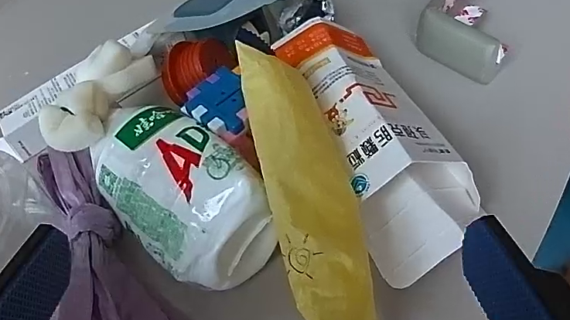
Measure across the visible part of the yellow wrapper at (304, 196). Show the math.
True size ≈ 3.3 cm
Endpoints: (269, 205), (349, 186)
Size in the image = sqrt((349 - 269)^2 + (205 - 186)^2) = 82 px
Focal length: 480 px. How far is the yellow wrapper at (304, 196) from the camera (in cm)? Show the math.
Distance from the camera = focal length * true size / size in the image = 480 * 3.3 / 82 = 19.3 cm
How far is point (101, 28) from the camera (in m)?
0.381
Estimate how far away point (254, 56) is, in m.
0.215
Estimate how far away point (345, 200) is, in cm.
18.4
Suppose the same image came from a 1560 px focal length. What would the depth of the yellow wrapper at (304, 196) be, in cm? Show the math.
Distance from the camera = focal length * true size / size in the image = 1560 * 3.3 / 82 = 62.8 cm
